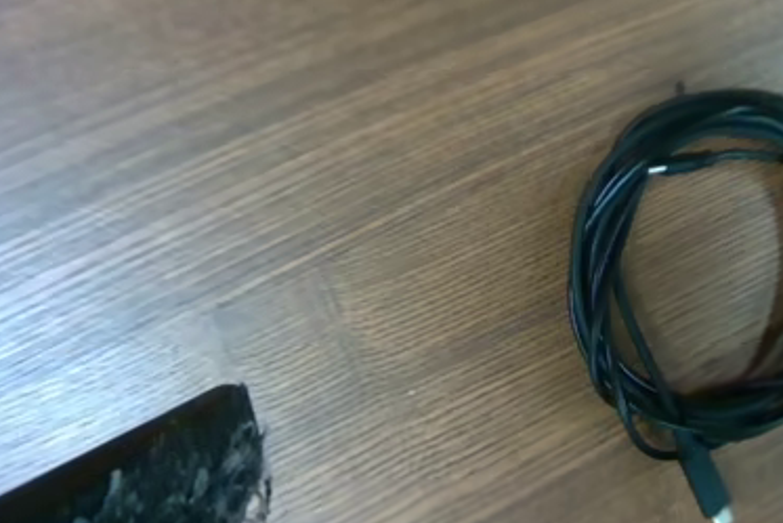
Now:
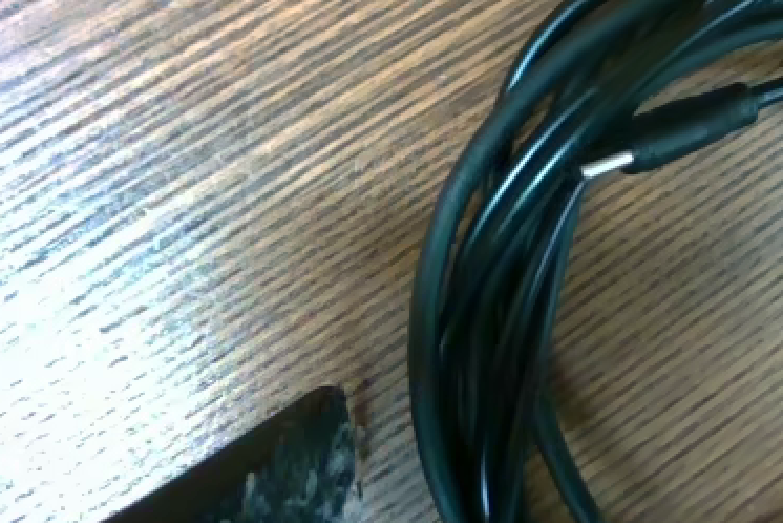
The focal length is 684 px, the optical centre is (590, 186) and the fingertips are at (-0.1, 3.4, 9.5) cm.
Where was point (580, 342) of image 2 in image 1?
[635, 255]
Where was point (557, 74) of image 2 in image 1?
[638, 140]
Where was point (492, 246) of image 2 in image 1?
[607, 201]
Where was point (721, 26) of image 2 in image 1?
[704, 125]
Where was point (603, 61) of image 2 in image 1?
[656, 135]
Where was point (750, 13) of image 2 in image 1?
[716, 122]
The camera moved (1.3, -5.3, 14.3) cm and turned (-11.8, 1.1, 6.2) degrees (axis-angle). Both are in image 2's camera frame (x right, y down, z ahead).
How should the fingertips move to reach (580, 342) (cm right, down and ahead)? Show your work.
Match in image 1: (635, 255)
Lens distortion: small
Without the rotation = (635, 255) rotated by (11.8, -1.1, -6.2) degrees = (621, 109)
Shift in y = 109 - 342 = -233 px
Pixels from centre = 109 - 186 = -77 px
Depth = (focal length * move down - pixels from centre * move ahead) / shift = (684 * (-5.3) - (-77) * 14.3) / (-233) = (-3625.2 - (-1101.1)) / (-233) = -2524.1 / (-233) = 10.8 cm
Right of the camera = (x - centre x) * depth / focal length = (580 - 590) * 10.8 / 684 = -0.2 cm
Down from the camera = (y - centre y) * depth / focal length = (342 - 186) * 10.8 / 684 = 2.5 cm
Offset = (right, down, depth) - fingertips = (-0.2, 2.5, 10.8) - (-0.1, 3.4, 9.5) = (-0.1, -0.9, 1.3) cm
Between the fingers? no
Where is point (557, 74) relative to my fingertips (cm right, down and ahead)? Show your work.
Match in image 1: (638, 140)
Lens distortion: small
Without the rotation = (638, 140) rotated by (11.8, -1.1, -6.2) degrees = (613, -10)
Shift in y = -10 - 74 = -84 px
Pixels from centre = -10 - 186 = -196 px
Depth = (focal length * move down - pixels from centre * move ahead) / shift = (684 * (-5.3) - (-196) * 14.3) / (-84) = (-3625.2 - (-2802.8)) / (-84) = -822.4 / (-84) = 9.8 cm
Right of the camera = (x - centre x) * depth / focal length = (557 - 590) * 9.8 / 684 = -0.5 cm
Down from the camera = (y - centre y) * depth / focal length = (74 - 186) * 9.8 / 684 = -1.6 cm
Offset = (right, down, depth) - fingertips = (-0.5, -1.6, 9.8) - (-0.1, 3.4, 9.5) = (-0.4, -5.0, 0.3) cm
Between the fingers? no
